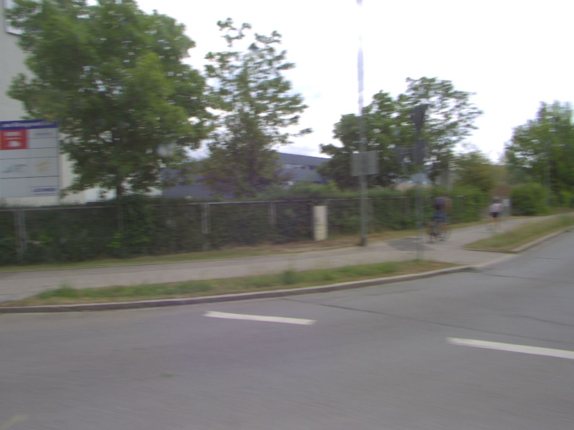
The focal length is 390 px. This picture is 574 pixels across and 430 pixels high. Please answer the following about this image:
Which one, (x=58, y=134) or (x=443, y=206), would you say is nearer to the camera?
(x=58, y=134)

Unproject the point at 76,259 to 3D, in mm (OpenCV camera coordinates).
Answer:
(-6666, 1335, 11773)

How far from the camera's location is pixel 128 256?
40.6 feet

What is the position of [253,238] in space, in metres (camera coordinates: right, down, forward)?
(-1.33, 0.92, 15.39)

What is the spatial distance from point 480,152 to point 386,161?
1281 centimetres

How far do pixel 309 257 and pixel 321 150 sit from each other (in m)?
13.6

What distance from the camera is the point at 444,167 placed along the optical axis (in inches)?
1023

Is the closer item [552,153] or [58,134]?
[58,134]

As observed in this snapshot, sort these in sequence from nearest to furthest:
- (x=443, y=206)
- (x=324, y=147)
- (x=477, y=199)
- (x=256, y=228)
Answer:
1. (x=443, y=206)
2. (x=256, y=228)
3. (x=324, y=147)
4. (x=477, y=199)

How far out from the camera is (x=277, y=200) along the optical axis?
16.1m

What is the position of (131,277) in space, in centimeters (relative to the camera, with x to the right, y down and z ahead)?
(-353, 137, 855)

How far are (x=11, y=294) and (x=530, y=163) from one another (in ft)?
167

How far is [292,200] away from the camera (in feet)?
54.3

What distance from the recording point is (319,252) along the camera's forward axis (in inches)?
483

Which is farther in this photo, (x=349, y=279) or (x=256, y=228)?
(x=256, y=228)

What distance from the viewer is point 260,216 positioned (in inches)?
612

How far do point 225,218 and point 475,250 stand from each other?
28.1 feet

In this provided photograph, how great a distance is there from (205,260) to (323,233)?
293 inches

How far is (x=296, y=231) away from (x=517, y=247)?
7.91 metres

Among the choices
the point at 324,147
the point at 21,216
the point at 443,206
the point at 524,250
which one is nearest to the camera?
the point at 21,216

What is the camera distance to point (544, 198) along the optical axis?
35801mm

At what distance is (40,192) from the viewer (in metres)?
12.0

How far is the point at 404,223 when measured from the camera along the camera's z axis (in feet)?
68.9
